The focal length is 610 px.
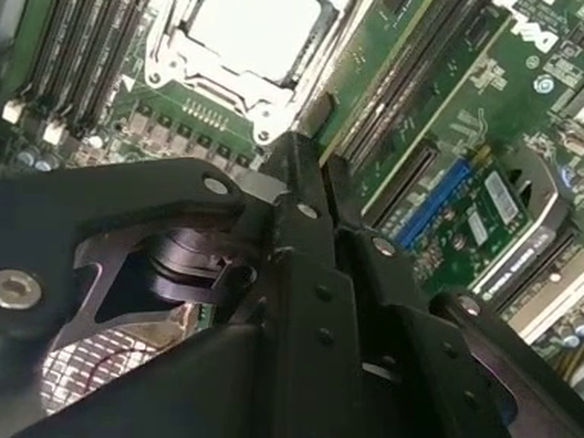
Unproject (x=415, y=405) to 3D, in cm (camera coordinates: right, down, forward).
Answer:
(1.8, 2.7, 9.0)

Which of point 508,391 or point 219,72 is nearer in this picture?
point 508,391

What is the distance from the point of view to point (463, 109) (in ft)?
0.89

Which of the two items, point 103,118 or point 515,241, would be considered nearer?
point 515,241

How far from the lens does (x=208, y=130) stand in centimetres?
28.2

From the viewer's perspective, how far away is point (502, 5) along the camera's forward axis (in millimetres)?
228

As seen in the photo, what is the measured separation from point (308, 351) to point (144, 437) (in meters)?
0.03

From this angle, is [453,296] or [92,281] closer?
[92,281]

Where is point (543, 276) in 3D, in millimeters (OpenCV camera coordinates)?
(128, 29, 314)

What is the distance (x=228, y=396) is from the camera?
0.259ft

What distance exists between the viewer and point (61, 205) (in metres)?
0.09

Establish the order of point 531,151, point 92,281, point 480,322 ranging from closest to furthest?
1. point 92,281
2. point 480,322
3. point 531,151

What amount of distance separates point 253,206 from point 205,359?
5.1 cm

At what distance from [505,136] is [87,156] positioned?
0.645 ft

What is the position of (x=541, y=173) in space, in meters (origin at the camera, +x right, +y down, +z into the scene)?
(0.093, -0.017, 0.229)

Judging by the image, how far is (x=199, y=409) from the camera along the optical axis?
2.95 inches

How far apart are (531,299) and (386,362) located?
243 millimetres

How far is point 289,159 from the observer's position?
0.15m

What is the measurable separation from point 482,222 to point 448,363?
161mm

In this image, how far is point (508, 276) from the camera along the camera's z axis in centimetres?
23.2

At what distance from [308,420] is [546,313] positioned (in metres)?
0.27

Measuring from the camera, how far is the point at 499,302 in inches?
12.49

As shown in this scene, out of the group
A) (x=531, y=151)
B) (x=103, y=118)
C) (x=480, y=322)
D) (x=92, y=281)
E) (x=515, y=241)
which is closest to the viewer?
(x=92, y=281)
